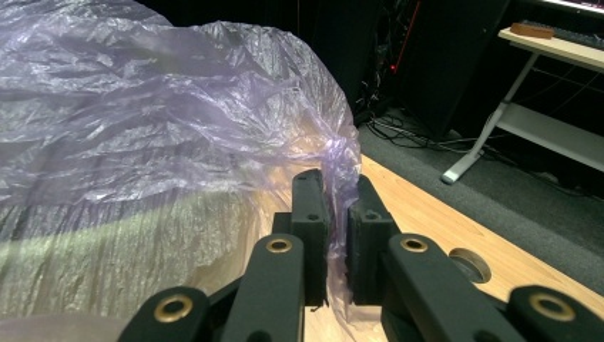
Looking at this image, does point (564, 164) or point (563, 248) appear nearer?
point (563, 248)

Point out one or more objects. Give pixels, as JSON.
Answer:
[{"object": "thin purple plastic bag", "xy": [143, 128]}]

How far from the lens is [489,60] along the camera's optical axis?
145.8 centimetres

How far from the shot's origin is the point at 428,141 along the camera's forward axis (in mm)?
1908

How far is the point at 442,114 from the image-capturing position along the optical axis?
1.66 m

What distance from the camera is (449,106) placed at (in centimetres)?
159.5

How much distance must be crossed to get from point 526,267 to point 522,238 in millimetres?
1230

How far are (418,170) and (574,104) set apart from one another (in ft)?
2.69

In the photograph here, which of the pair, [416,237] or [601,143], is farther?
[601,143]

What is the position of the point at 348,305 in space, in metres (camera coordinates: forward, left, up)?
(0.082, -0.012, -0.036)

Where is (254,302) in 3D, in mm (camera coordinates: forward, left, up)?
(53, 8, -23)

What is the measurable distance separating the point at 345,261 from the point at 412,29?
2.04 meters

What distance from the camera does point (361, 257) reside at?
77 millimetres

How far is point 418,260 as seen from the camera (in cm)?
6.4

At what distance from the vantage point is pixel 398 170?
1632 mm

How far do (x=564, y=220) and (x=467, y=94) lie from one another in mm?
778

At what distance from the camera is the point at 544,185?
1730 millimetres

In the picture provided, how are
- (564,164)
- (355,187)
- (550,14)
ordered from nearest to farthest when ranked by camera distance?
1. (355,187)
2. (550,14)
3. (564,164)
